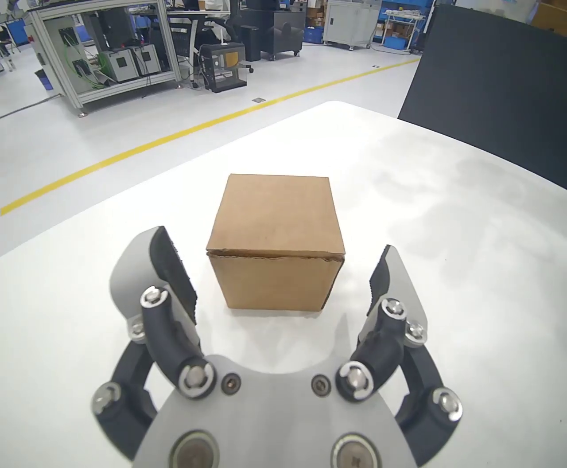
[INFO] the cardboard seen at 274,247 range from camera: 0.124m
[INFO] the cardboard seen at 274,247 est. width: 0.080m
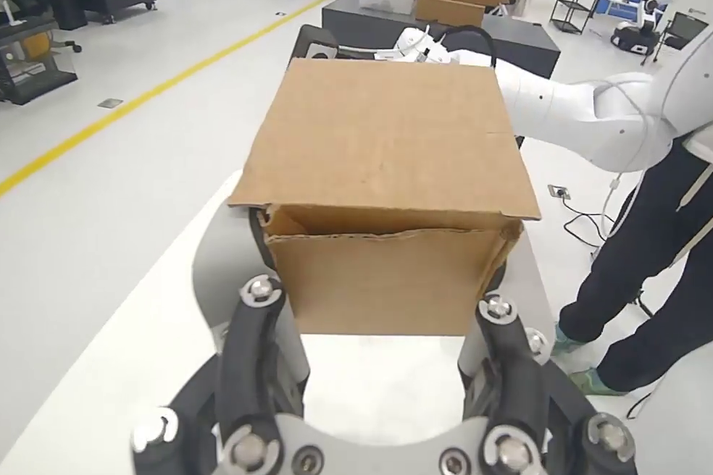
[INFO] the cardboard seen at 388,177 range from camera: 0.099m
